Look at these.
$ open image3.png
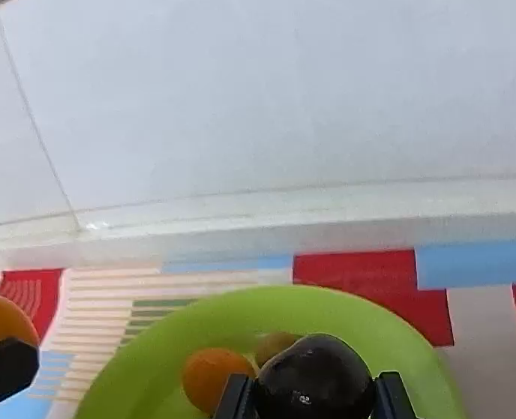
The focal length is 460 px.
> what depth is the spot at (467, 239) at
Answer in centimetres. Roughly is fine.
30 centimeters
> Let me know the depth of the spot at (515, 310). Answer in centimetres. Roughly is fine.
26 centimeters
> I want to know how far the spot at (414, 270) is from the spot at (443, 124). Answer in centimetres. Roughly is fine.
10 centimeters
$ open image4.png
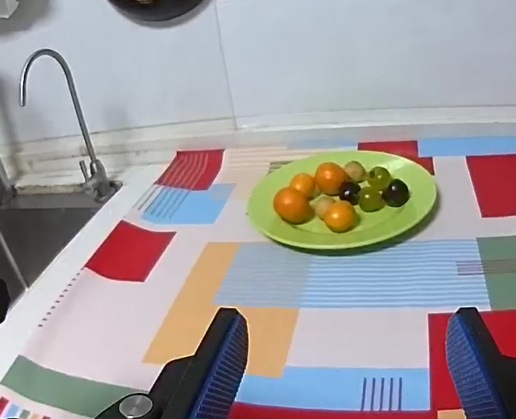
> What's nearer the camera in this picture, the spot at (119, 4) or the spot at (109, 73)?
the spot at (119, 4)
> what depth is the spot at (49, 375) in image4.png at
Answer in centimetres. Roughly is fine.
38 centimeters
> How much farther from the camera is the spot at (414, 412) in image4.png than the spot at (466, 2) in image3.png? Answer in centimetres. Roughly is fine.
6 centimeters
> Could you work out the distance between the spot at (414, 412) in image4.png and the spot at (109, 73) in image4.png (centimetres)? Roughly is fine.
67 centimeters
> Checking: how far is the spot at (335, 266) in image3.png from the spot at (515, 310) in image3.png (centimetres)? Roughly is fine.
13 centimeters
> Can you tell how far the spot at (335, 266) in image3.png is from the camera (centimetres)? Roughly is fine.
31 centimeters
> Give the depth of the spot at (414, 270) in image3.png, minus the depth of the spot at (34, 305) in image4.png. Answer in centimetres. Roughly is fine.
-18 centimeters
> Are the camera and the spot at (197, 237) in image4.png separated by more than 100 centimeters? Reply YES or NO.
NO
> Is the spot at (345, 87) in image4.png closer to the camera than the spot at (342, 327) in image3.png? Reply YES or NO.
NO
